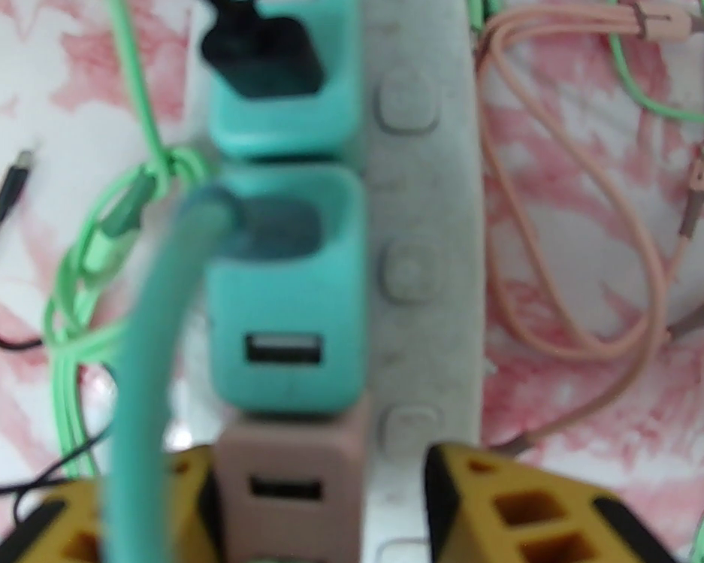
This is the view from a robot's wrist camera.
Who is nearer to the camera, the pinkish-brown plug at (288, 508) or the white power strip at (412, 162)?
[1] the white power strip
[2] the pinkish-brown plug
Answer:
2
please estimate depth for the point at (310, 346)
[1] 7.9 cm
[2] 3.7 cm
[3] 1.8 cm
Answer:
1
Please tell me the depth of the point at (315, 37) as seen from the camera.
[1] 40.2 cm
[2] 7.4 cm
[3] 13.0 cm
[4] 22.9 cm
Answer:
2
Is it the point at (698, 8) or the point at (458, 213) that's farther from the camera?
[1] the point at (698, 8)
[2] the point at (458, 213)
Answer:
1
